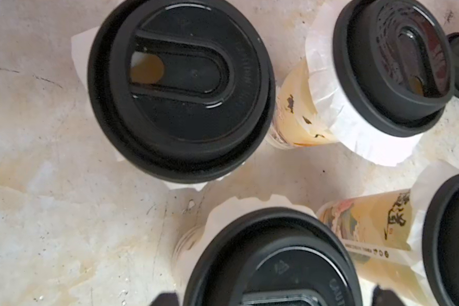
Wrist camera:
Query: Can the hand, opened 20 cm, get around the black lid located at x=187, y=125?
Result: Yep
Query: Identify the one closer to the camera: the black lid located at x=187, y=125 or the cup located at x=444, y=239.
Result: The black lid is nearer.
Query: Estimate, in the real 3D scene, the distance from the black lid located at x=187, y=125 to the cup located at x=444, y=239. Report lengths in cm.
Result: I'd say 16.1 cm.
